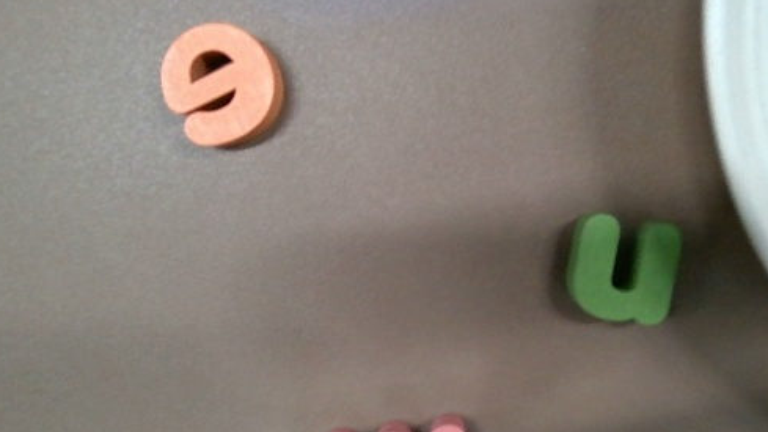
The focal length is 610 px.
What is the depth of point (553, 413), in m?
0.151
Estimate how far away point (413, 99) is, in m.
0.141
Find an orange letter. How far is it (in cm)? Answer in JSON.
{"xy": [220, 76], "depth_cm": 13.4}
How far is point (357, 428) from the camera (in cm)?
15.3
